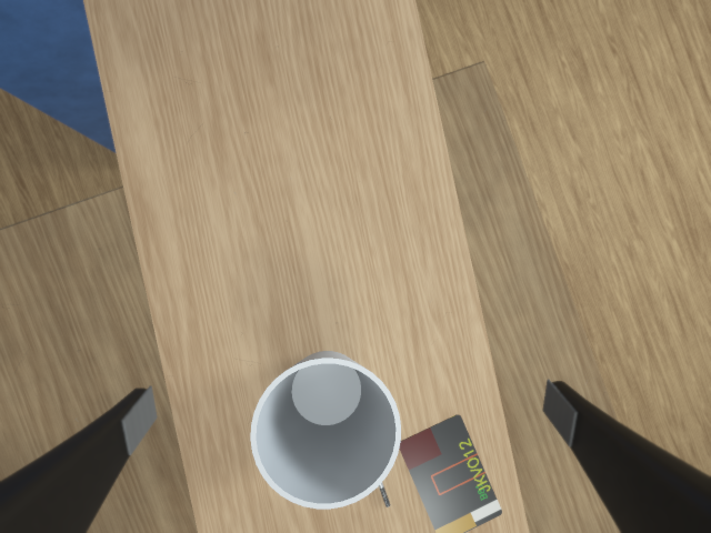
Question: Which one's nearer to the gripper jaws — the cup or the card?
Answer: the cup

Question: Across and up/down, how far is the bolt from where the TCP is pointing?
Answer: 2.6 cm right, then 18.8 cm down

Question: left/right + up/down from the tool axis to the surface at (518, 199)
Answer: 13.5 cm right, then 2.5 cm up

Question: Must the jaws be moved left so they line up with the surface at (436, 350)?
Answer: nope

